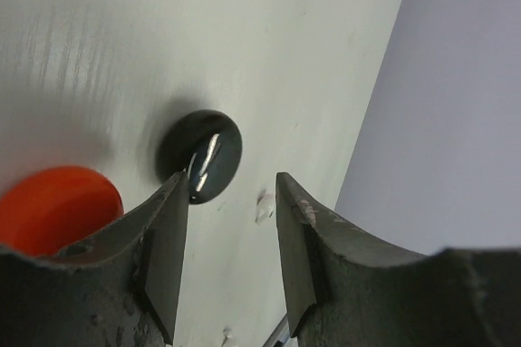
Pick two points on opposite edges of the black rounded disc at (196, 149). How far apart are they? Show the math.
Physical span ~ 3.9 cm
Endpoints: (170, 129), (232, 177)
Span in the image = sqrt((232 - 170)**2 + (177 - 129)**2) = 78 px
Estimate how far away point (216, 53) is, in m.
0.183
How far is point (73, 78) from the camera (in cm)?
11.6
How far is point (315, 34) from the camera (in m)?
0.304
